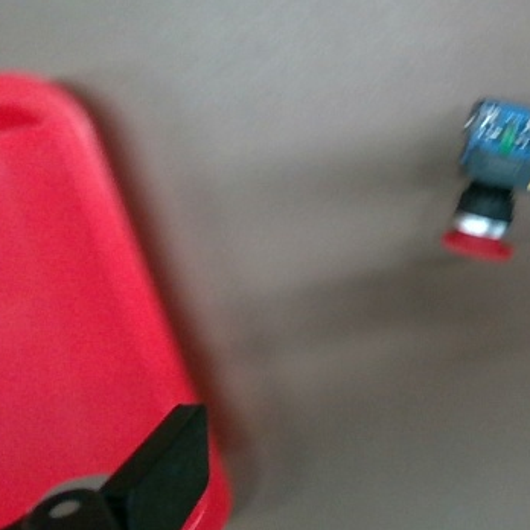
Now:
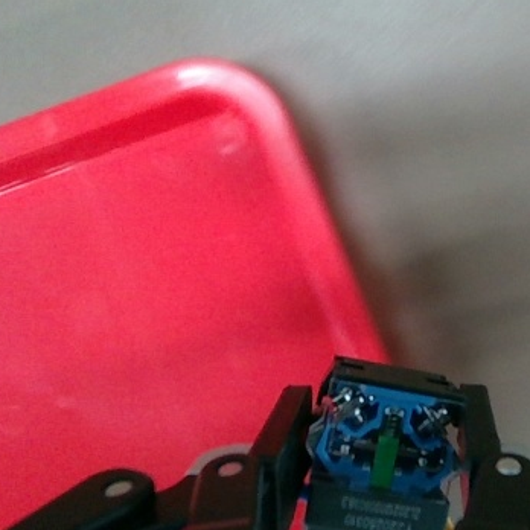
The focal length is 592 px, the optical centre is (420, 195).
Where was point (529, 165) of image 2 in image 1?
[328, 189]
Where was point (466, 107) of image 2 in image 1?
[272, 134]
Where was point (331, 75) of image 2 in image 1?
[149, 98]
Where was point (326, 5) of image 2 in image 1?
[147, 36]
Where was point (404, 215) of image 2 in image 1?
[213, 228]
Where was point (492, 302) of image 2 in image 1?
[294, 312]
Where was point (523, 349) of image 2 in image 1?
[323, 358]
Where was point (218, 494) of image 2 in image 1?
on the gripper
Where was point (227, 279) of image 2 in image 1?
[44, 278]
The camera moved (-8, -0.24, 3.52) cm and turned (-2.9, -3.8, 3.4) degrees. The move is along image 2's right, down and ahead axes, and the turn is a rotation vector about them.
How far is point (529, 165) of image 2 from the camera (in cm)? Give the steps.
Same point in image 1: (328, 189)
Lens distortion: small
With the camera's turn undone = (328, 189) rotated by (2.9, 3.8, -3.4) degrees = (367, 163)
Shift in x = 367 - 529 = -162 px
Pixels from centre = 367 - 420 = -53 px
Depth = (focal length × move right - pixels from centre × move ahead) / shift = (592 × (-8) - (-53) × 3.52) / (-162) = (-4736 - (-186.56)) / (-162) = -4549.44 / (-162) = 28.1 cm
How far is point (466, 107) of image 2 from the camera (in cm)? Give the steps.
Same point in image 1: (272, 134)
Lens distortion: small
With the camera's turn undone = (272, 134) rotated by (2.9, 3.8, -3.4) degrees = (308, 112)
Shift in x = 308 - 466 = -158 px
Pixels from centre = 308 - 420 = -112 px
Depth = (focal length × move right - pixels from centre × move ahead) / shift = (592 × (-8) - (-112) × 3.52) / (-158) = (-4736 - (-394.24)) / (-158) = -4341.76 / (-158) = 27.5 cm
